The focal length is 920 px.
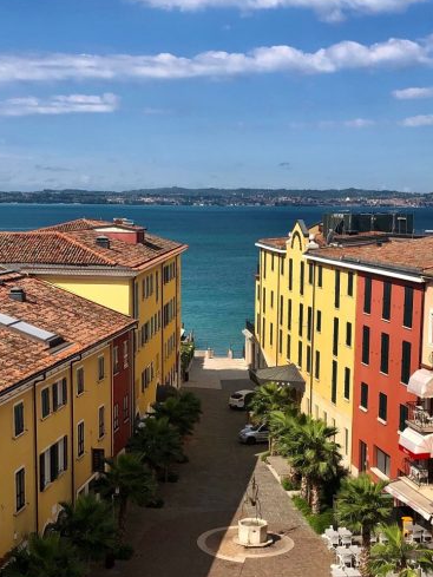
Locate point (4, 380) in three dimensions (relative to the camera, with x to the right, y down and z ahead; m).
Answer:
(-7.29, 3.18, 31.48)

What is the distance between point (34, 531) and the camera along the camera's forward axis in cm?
3497

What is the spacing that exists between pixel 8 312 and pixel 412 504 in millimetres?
19993

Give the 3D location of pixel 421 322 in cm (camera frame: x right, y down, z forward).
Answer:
(931, 158, 4156)

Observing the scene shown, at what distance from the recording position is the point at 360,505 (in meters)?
36.4

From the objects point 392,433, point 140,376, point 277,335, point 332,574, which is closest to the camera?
point 332,574

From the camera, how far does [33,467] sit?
34921 mm

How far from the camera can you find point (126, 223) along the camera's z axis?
77.3 metres

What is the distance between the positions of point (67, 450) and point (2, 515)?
7987 mm

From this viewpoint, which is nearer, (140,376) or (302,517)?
(302,517)

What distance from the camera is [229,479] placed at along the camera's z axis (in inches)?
2075

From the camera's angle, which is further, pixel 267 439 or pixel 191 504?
pixel 267 439

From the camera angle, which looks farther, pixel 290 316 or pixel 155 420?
pixel 290 316

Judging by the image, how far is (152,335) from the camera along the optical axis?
206ft

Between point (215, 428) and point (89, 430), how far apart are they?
23767 millimetres

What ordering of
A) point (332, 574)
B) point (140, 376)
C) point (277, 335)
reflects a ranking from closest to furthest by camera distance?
1. point (332, 574)
2. point (140, 376)
3. point (277, 335)

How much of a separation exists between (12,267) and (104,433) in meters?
14.1

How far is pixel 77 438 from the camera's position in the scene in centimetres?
4156

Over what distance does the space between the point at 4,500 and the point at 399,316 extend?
69.1 ft

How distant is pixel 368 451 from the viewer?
4730cm

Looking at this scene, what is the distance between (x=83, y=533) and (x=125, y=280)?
2404 cm

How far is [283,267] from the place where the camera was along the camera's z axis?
69730mm

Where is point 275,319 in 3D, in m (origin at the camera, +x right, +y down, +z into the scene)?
(4.66, 2.48, 72.55)
